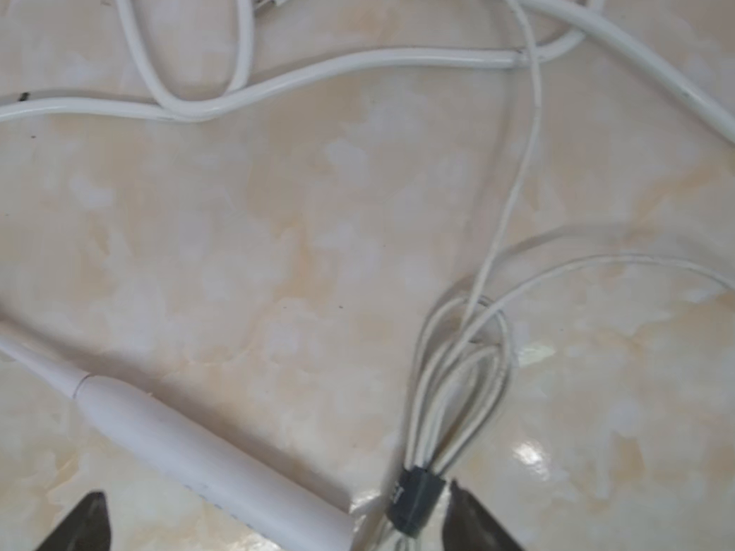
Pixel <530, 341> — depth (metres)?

The depth is 0.230 metres.

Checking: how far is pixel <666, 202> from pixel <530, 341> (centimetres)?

Roughly 8.0 centimetres.

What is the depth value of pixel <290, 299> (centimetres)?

22.0 centimetres, roughly.

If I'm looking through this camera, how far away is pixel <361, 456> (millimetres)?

224 millimetres, roughly.

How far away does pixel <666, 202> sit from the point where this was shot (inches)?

9.2 inches, roughly.

